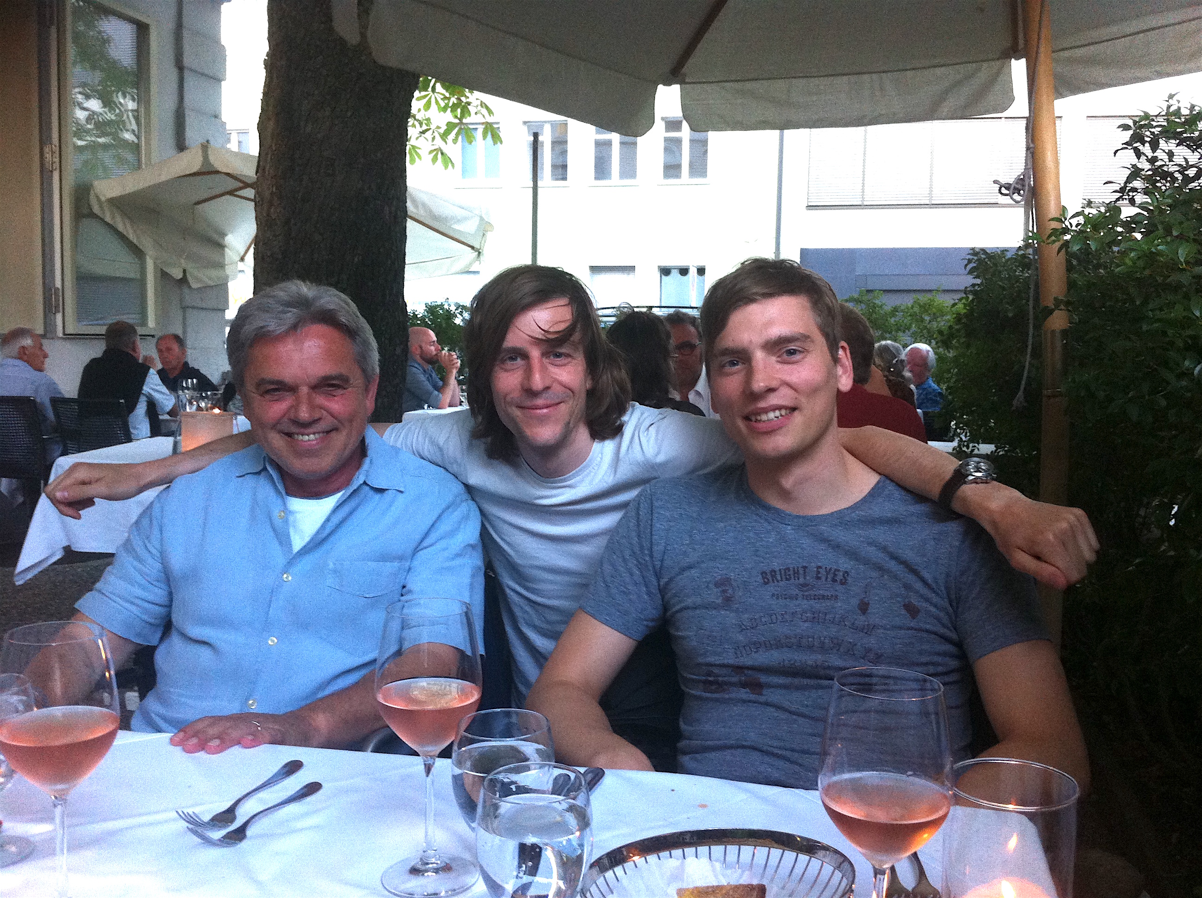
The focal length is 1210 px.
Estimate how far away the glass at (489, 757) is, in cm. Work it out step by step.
Endpoints: (472, 714), (472, 832)
Physical span ≈ 10.3 cm
Span in pixels = 832 - 714 = 118 px
Depth = focal length · physical span / span in pixels = 1210 · 10.3 / 118 = 105.6 cm
